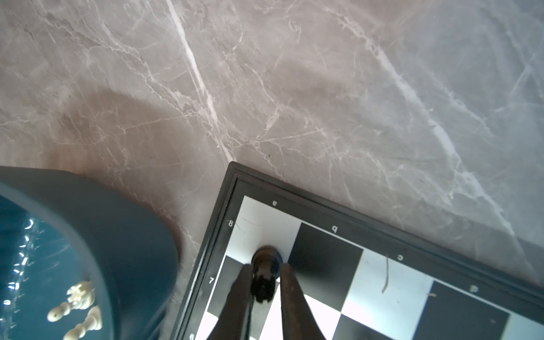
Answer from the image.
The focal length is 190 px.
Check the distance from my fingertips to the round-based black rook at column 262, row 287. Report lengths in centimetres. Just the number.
1.3
